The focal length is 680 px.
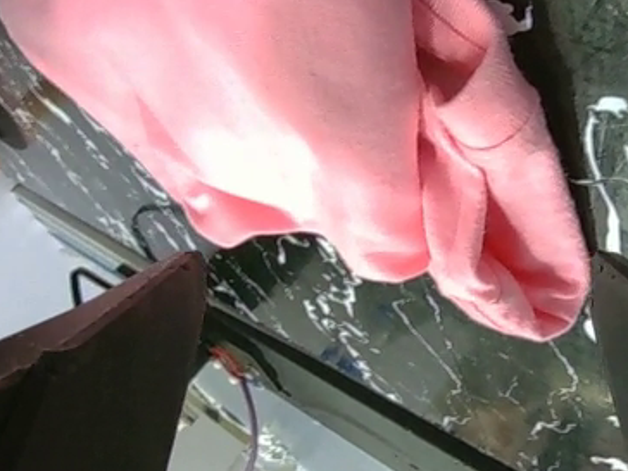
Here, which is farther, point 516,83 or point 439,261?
point 439,261

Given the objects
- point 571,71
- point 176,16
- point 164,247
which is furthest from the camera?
point 164,247

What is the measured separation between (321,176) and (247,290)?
28.5 centimetres

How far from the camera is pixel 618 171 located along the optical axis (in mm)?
144

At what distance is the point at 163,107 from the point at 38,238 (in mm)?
721

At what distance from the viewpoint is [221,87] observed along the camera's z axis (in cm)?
16.4

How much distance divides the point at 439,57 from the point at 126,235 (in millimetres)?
462

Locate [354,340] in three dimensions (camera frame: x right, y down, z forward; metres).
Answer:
(0.023, 0.057, 0.376)

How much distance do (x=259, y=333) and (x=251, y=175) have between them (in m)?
0.35

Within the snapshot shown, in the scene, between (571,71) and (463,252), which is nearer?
(571,71)

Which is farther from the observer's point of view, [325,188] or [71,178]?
[71,178]

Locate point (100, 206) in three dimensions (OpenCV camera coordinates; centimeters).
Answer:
(-16.2, -2.4, 54.2)

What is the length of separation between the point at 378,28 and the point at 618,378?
0.268ft

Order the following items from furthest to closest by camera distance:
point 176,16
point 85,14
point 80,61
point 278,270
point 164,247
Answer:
point 164,247
point 278,270
point 80,61
point 85,14
point 176,16

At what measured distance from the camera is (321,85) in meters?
0.14

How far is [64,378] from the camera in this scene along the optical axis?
9.3 centimetres

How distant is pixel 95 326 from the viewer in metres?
0.10

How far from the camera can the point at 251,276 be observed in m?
0.41

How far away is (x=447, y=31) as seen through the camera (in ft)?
0.44

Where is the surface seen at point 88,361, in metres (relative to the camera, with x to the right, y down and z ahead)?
(-0.031, 0.017, 0.100)

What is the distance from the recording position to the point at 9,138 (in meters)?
0.59

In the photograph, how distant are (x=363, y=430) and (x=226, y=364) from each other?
18.1 cm

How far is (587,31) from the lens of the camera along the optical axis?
4.79 inches
